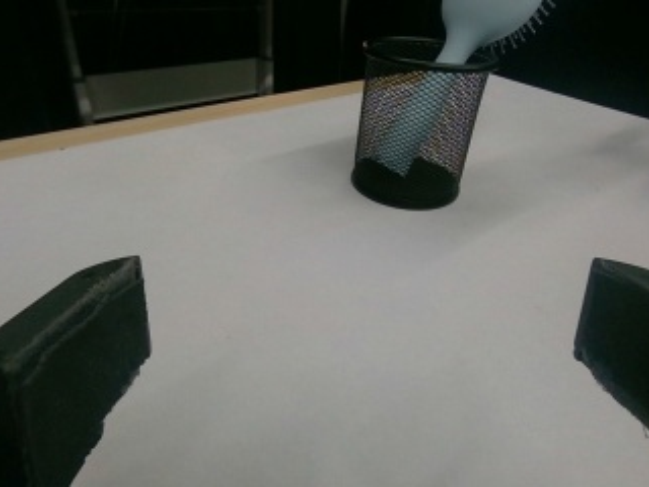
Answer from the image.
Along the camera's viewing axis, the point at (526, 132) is 0.47 m out.
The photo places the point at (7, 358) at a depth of 0.05 m.
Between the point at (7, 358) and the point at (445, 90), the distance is 0.26 m.
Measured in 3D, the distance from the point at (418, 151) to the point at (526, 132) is 0.24 m.
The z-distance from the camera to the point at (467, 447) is 0.17 m.
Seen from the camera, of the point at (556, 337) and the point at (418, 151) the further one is the point at (418, 151).
